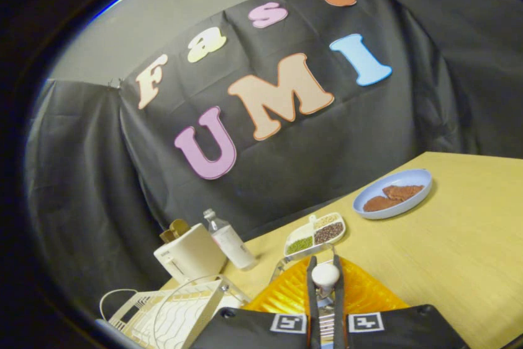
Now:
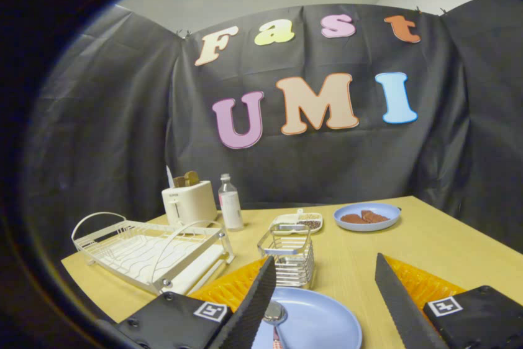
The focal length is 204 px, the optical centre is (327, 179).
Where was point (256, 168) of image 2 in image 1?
[247, 190]
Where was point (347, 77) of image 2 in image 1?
[300, 56]
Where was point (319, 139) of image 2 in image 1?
[299, 131]
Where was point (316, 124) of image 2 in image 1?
[289, 116]
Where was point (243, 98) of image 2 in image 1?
[200, 121]
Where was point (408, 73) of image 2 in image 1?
[361, 32]
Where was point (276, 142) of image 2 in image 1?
[255, 153]
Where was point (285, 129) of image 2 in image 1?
[258, 135]
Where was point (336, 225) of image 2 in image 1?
[362, 219]
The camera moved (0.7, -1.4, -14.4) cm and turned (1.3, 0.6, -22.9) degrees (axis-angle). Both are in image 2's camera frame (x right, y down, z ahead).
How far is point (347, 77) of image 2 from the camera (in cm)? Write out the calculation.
In image 1: (300, 56)
Lens distortion: too large to triangulate
Estimated depth ≈ 85.7 cm
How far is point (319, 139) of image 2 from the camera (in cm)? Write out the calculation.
In image 1: (299, 131)
Lens distortion: too large to triangulate
Estimated depth ≈ 91.0 cm
